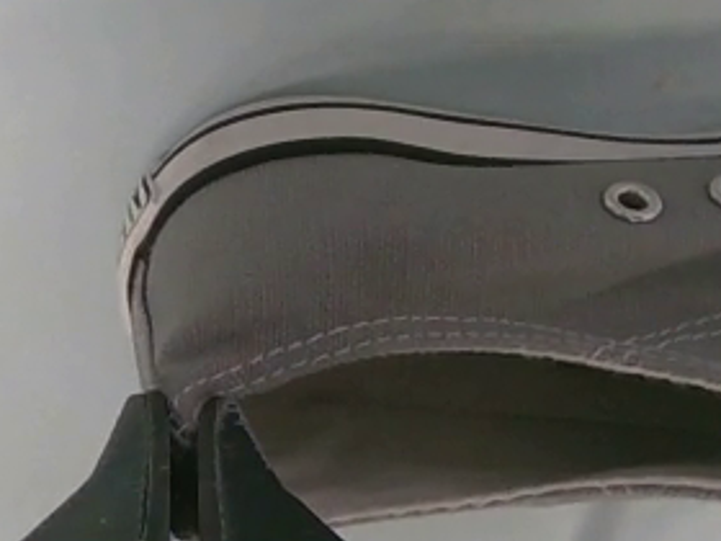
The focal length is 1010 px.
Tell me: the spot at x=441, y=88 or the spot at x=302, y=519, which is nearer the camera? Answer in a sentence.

The spot at x=302, y=519 is nearer.

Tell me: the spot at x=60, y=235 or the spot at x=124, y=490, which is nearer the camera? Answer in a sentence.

The spot at x=124, y=490 is nearer.

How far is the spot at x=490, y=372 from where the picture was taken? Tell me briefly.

Approximately 16.9 centimeters.

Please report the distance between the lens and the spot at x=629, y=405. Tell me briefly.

Somewhere near 17.1 centimeters.

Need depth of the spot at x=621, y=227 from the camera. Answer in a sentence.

It's about 17.1 centimeters away.

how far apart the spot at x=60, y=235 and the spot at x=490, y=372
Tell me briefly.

Approximately 8.5 centimeters.

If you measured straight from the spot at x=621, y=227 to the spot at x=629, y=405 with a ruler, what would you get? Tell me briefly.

approx 2.9 centimeters

